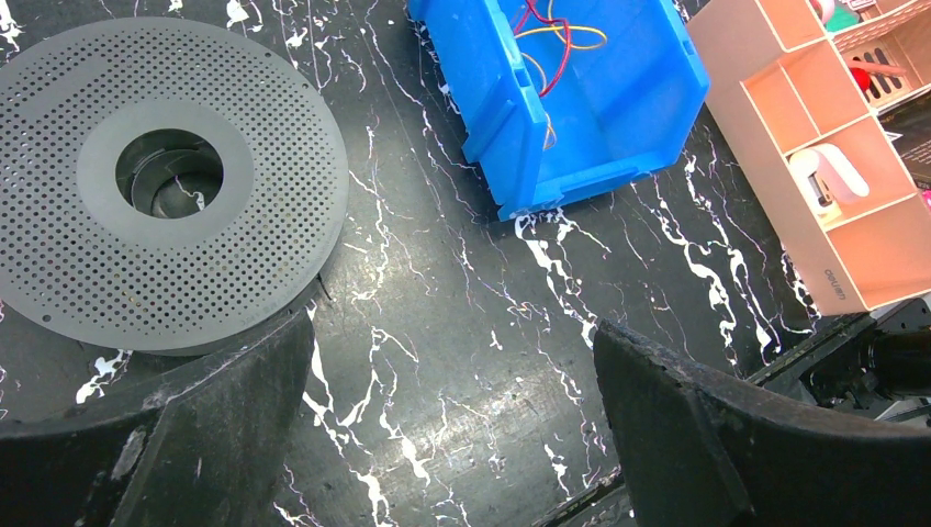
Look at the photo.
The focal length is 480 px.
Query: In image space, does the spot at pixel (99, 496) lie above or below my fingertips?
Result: below
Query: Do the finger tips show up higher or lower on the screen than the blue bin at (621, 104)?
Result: lower
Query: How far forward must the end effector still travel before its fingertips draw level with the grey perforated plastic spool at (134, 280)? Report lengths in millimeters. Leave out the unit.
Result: 71
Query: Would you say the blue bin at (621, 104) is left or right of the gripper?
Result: right
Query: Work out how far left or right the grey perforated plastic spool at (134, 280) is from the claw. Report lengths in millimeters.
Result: 167 left
